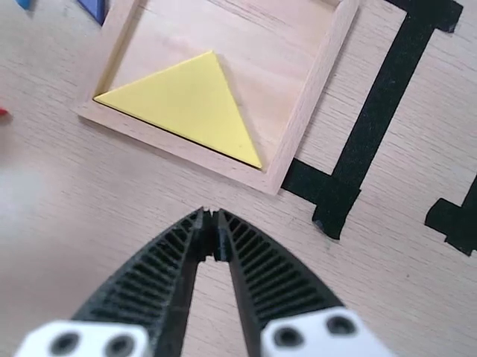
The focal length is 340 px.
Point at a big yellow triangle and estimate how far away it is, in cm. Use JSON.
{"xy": [186, 100], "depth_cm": 18.0}
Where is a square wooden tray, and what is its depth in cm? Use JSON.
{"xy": [276, 46], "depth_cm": 19.0}
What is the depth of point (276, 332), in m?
0.074
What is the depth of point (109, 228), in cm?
19.1
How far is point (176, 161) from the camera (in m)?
0.191
